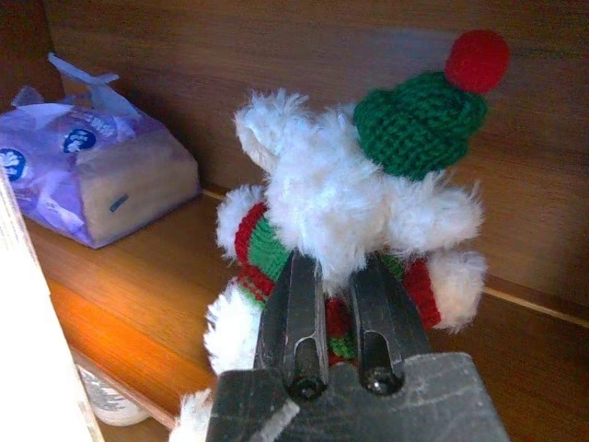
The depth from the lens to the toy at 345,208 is 9 cm.
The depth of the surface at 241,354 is 12 cm.
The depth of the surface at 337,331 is 9 cm.
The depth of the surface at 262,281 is 11 cm.
